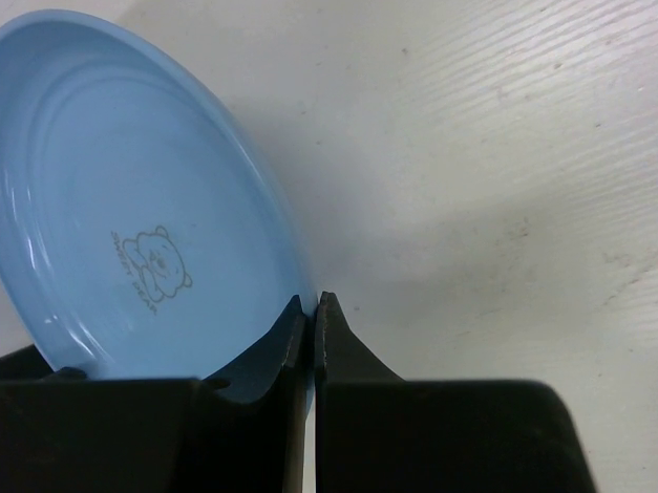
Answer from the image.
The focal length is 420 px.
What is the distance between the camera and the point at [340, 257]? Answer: 0.226m.
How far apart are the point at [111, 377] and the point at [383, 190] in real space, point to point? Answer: 0.176m.
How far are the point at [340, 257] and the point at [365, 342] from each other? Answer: 0.050m.
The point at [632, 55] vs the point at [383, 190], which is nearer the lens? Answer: The point at [632, 55].
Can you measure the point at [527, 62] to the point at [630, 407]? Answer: 0.157m.
